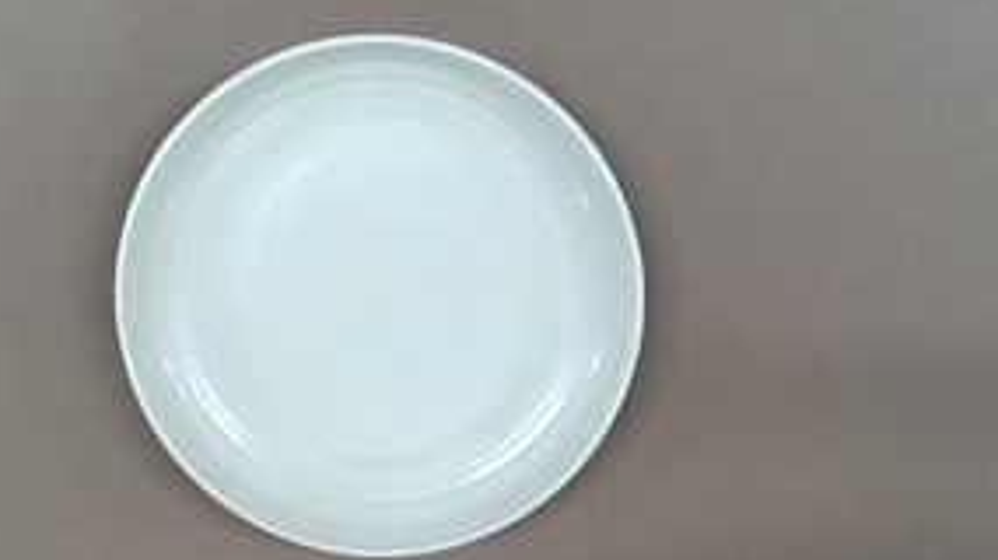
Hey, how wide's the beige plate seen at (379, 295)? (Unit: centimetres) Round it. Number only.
20
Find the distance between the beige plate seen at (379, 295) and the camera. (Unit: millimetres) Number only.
528
